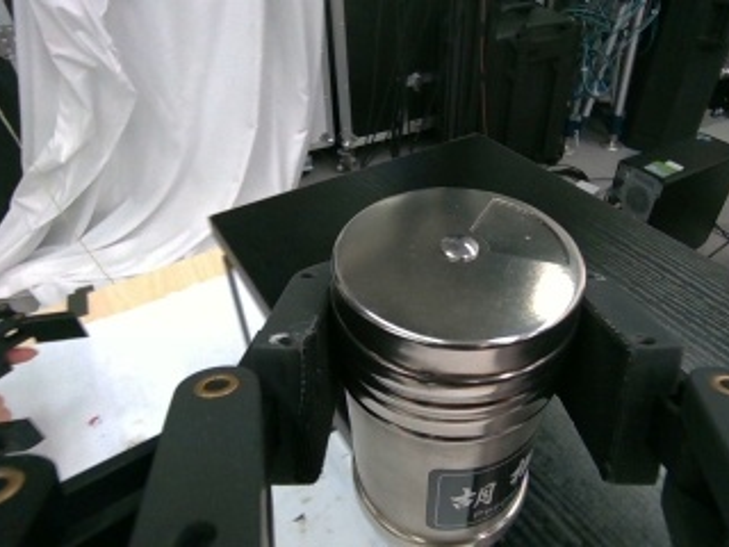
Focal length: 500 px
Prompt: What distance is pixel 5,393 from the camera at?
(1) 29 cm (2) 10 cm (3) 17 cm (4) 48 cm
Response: 4

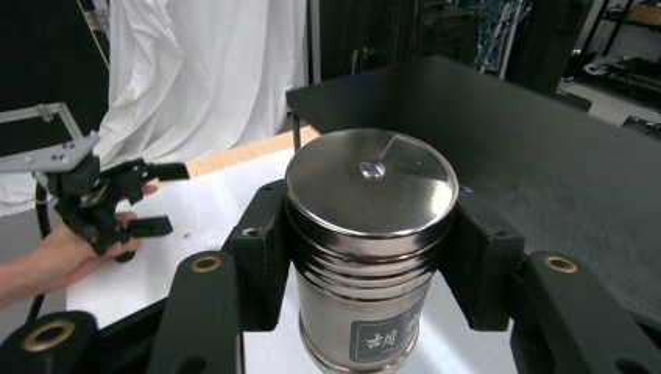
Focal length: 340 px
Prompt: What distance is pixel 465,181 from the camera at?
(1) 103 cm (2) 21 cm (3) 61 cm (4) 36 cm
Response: 2

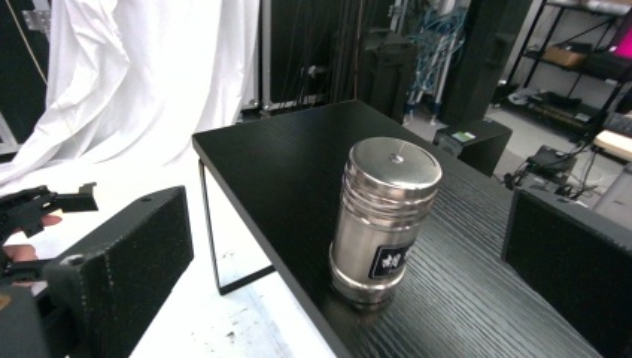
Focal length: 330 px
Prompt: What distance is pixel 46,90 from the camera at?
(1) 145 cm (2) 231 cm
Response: 1

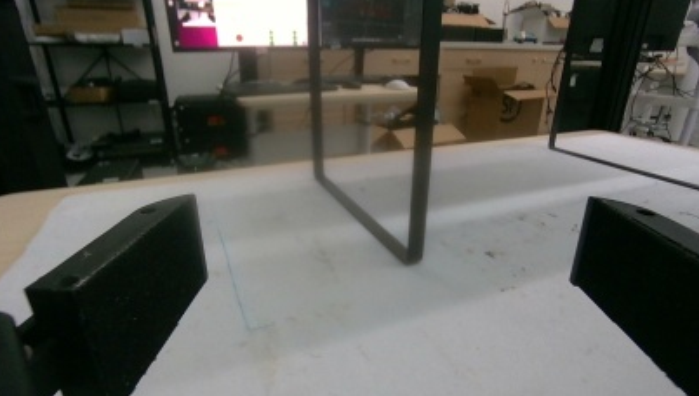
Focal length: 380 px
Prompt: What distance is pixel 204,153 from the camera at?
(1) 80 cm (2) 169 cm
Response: 2

